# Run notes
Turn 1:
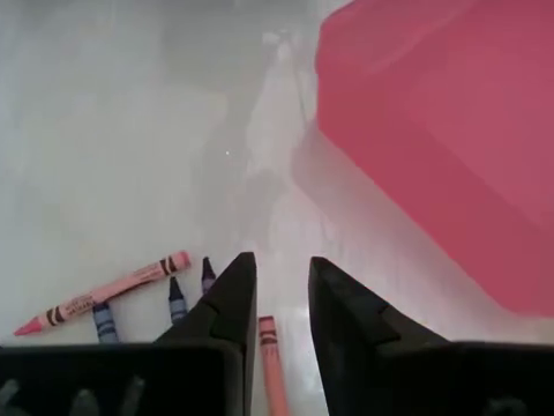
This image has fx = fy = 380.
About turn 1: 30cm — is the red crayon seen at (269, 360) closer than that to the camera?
Yes
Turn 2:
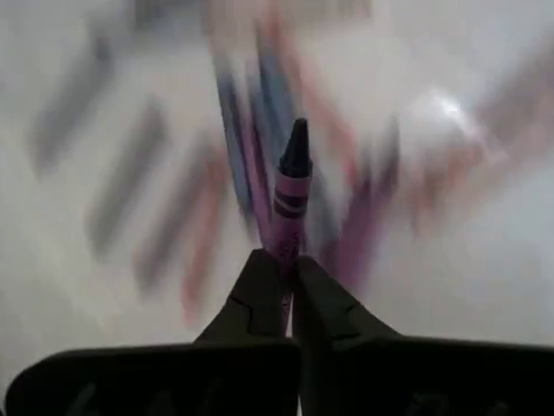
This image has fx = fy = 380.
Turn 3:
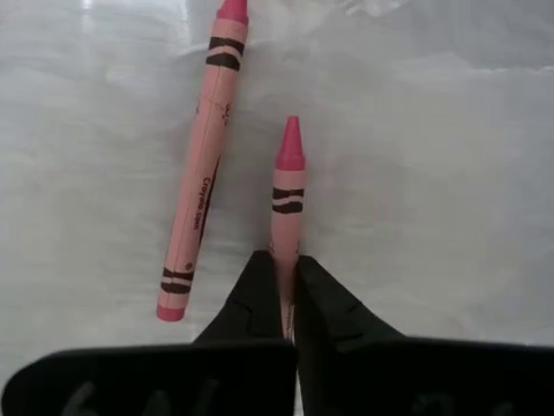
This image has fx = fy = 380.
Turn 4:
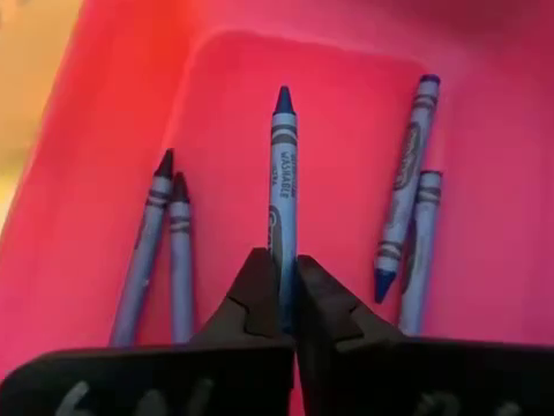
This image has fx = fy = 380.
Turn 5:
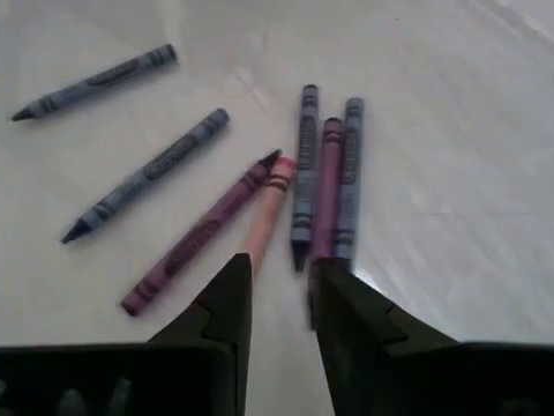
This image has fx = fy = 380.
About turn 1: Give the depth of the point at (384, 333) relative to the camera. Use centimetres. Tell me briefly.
Around 6.4cm.
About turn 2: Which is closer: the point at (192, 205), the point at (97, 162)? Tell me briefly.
I'd say the point at (192, 205).
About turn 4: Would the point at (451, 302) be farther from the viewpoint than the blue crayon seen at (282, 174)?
Yes
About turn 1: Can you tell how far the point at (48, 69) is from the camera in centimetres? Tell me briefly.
Close to 25.2cm.
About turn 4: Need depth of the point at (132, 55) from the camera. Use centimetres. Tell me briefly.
12.2cm from the camera.
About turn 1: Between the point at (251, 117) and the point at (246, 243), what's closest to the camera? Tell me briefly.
That's the point at (246, 243).
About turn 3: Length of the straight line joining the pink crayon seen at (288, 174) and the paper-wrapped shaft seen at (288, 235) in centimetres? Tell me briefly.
Around 1.6cm, point to point.
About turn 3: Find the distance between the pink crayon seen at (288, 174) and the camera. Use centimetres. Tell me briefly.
9.2cm.
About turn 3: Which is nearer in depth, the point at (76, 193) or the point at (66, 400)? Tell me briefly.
The point at (66, 400), by the look of it.
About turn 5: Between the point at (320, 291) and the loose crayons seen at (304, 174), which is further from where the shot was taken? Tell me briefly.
The loose crayons seen at (304, 174) is further.
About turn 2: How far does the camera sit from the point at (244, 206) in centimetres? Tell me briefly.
Its depth is about 19.1cm.
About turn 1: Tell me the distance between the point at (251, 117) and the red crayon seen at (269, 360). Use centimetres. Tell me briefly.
Looks like 15.3cm.
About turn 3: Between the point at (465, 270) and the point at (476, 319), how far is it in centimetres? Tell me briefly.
Best guess: 1.7cm.
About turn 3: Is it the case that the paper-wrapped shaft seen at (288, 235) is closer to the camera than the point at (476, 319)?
Yes
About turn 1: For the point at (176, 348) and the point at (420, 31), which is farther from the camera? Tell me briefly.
I think the point at (420, 31).
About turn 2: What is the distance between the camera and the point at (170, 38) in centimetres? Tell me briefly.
The depth is 22.8cm.
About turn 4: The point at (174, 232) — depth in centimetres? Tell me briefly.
Roughly 14.0cm.
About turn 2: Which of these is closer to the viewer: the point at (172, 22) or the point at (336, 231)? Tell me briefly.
Should be the point at (336, 231).
